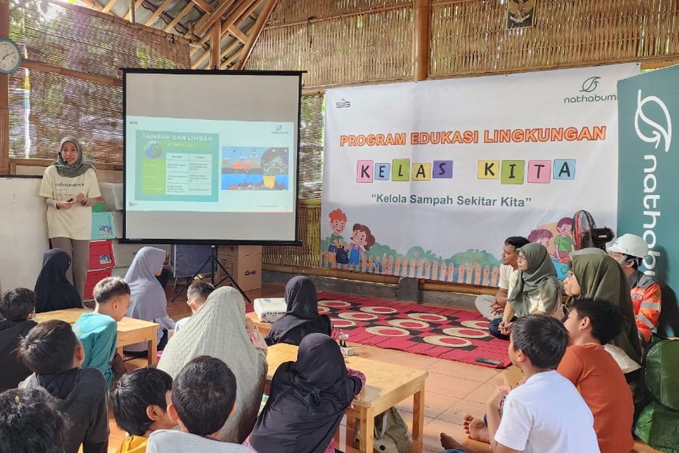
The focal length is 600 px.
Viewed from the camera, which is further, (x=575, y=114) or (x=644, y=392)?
(x=575, y=114)

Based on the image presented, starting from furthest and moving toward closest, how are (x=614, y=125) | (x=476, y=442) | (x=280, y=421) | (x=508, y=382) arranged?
(x=614, y=125), (x=508, y=382), (x=476, y=442), (x=280, y=421)

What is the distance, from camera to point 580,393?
2.06 metres

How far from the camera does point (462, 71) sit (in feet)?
19.1

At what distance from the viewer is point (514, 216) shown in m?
5.52

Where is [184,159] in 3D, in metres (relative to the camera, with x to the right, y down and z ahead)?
(-1.43, -0.62, 5.53)

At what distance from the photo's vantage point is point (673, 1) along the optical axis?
4.85 m

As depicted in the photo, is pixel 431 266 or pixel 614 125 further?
pixel 431 266

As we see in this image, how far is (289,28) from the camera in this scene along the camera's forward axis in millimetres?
6887

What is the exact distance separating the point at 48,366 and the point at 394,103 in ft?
15.7

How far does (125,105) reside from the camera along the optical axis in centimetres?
548

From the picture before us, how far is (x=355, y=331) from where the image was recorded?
4926 mm

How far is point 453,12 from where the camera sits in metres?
5.88

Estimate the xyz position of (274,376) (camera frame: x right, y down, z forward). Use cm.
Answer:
(-23, 53, 213)

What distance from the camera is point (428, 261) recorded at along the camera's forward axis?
603 cm

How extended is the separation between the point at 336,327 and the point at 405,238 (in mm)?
1485

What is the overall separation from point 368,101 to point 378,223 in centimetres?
128

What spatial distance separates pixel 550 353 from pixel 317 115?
5250 mm

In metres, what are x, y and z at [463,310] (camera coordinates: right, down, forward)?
(1.22, 0.82, 5.89)

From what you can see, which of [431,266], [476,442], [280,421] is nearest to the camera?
[280,421]

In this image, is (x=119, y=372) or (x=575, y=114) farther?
(x=575, y=114)

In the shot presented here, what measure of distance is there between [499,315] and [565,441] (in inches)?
115

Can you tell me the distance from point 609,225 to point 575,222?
0.35 meters
